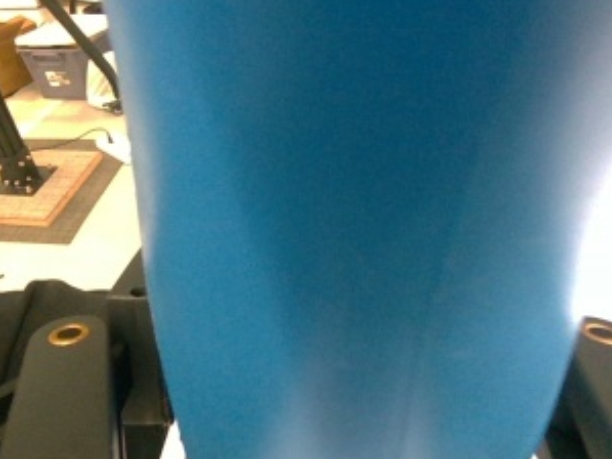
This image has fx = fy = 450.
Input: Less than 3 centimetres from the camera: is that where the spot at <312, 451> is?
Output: no
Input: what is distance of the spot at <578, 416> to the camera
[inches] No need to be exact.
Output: 3 inches
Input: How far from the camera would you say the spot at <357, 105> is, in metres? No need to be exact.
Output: 0.04 metres
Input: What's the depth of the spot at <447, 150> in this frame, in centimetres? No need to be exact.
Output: 4 centimetres
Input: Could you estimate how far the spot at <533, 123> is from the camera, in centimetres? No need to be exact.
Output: 4 centimetres
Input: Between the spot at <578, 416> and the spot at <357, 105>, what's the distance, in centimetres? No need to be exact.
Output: 6 centimetres
